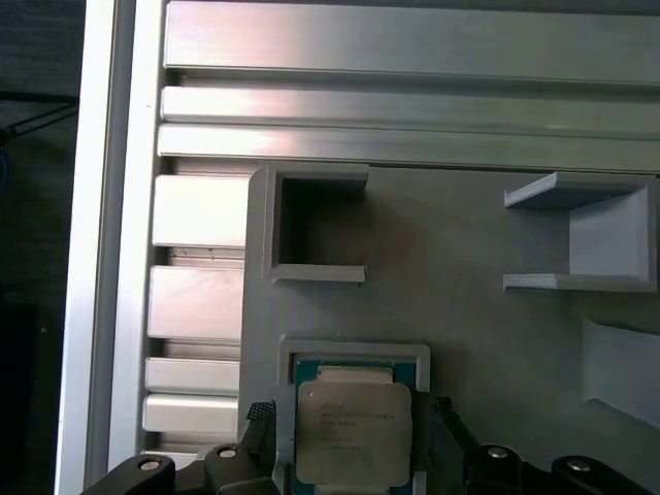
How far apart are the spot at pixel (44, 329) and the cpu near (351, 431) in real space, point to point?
around 1.152 meters
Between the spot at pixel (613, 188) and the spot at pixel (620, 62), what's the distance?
around 0.084 meters
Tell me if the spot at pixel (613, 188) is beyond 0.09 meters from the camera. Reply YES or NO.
YES
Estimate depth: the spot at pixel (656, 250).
around 0.128 meters
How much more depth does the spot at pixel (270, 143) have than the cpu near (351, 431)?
around 0.029 meters
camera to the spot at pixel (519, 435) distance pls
around 0.164 meters
